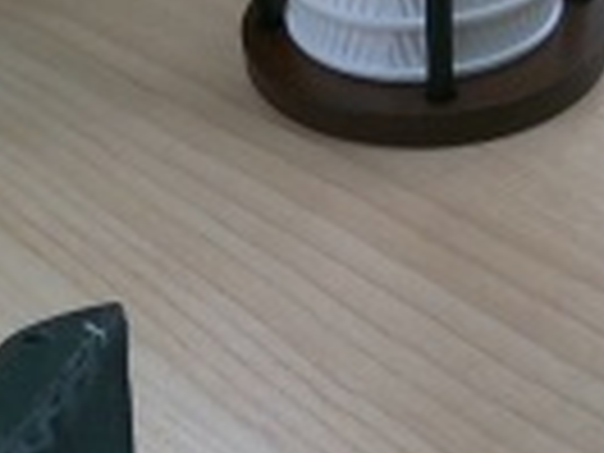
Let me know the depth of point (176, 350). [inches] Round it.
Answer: 8 inches.
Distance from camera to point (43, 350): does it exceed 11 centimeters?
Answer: No.
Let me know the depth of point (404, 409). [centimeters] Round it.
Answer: 19 centimeters.
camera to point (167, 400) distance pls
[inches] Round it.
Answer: 8 inches.
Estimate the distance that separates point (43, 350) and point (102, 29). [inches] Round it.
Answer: 10 inches.
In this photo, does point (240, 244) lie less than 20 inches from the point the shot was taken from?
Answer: Yes.
